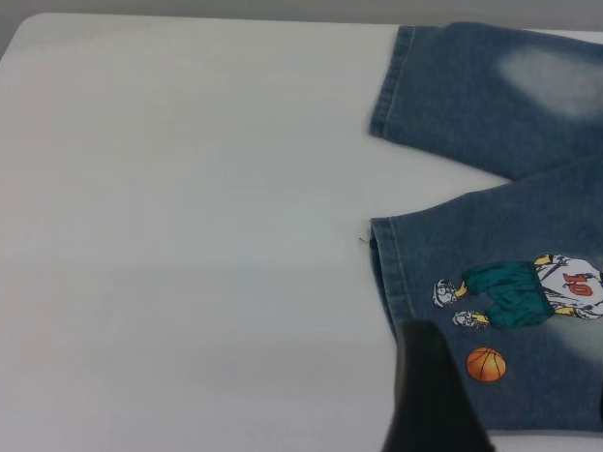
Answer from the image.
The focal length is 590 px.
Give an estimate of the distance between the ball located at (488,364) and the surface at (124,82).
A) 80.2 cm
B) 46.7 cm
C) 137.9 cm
B)

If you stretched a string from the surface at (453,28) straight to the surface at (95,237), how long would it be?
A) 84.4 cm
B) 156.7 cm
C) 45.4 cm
C)

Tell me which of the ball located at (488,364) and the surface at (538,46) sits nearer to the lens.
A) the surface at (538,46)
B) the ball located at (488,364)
B)

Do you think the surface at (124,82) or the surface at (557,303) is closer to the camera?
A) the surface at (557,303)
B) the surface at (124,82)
A)

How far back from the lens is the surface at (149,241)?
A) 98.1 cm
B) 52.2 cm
B)

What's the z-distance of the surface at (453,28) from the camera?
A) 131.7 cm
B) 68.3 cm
B)

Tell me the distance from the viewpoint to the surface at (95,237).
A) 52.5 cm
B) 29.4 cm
A)

